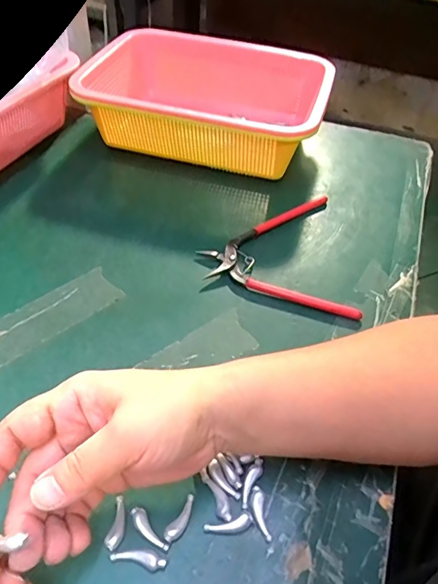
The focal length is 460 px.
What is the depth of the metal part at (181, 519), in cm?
27.4
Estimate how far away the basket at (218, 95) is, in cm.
53.8
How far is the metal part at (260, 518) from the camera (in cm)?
27.8
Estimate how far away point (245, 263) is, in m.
0.440
